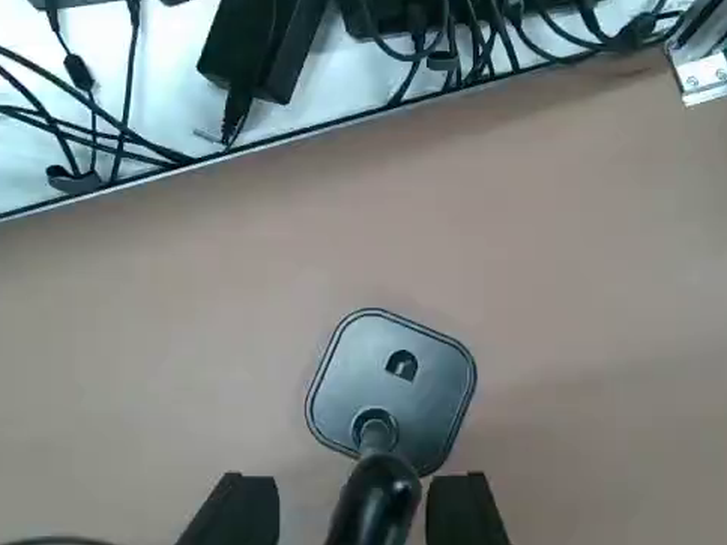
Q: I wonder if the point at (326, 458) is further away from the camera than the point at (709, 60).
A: No
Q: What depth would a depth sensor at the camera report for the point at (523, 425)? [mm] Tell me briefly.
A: 479 millimetres from the camera.
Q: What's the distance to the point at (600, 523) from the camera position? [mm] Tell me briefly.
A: Roughly 461 millimetres.
